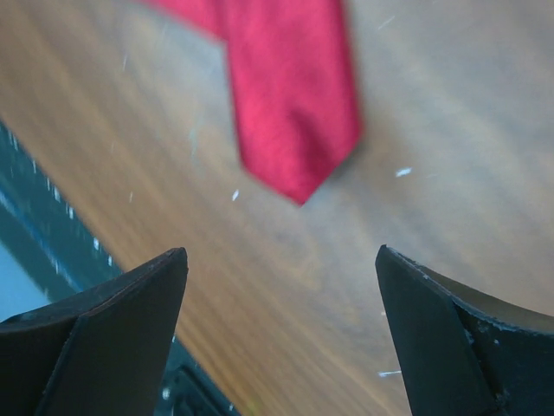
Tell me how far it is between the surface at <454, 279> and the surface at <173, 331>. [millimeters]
225 millimetres
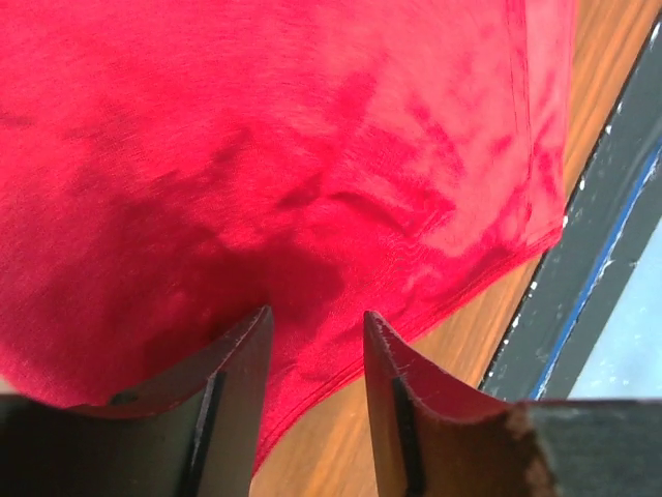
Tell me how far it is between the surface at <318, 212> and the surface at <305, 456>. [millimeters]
120 millimetres
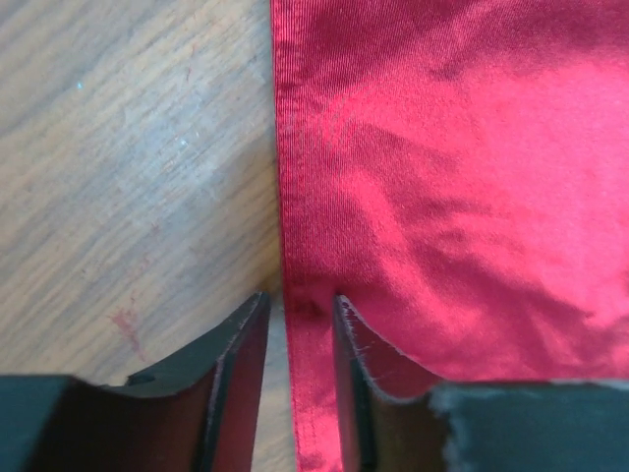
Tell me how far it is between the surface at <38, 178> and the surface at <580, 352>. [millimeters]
230 millimetres
